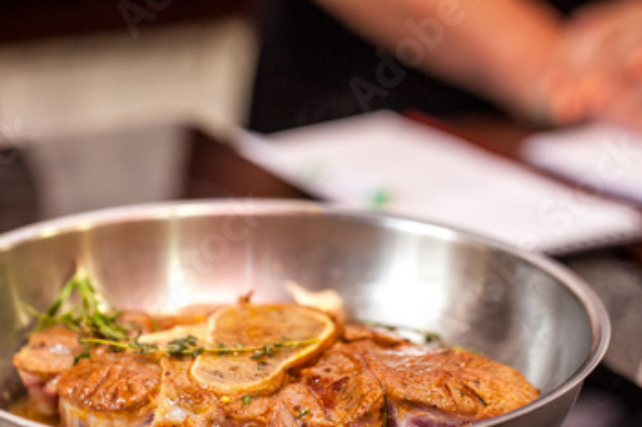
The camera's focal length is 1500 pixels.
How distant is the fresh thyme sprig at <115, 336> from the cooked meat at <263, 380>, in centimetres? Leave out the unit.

7.5

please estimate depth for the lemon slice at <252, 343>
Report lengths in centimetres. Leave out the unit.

55.9

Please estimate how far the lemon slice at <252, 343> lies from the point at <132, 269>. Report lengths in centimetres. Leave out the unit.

10.3

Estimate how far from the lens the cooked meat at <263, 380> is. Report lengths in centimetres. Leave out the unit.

52.7

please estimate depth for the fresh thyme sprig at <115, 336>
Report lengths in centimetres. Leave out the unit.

57.6

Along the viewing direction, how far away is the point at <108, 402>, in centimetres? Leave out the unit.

52.2

